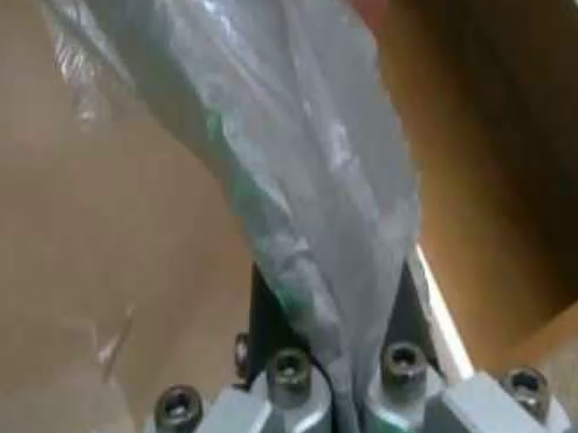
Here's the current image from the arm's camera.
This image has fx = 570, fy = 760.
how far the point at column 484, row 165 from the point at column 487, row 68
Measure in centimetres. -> 11.6 centimetres.
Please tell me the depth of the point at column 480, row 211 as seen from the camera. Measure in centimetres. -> 58.1 centimetres.
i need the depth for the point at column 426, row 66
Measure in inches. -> 25.1 inches.
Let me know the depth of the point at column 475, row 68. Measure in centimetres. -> 66.8 centimetres.
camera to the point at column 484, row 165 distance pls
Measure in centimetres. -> 61.2 centimetres.
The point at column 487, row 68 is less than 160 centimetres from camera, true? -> Yes.
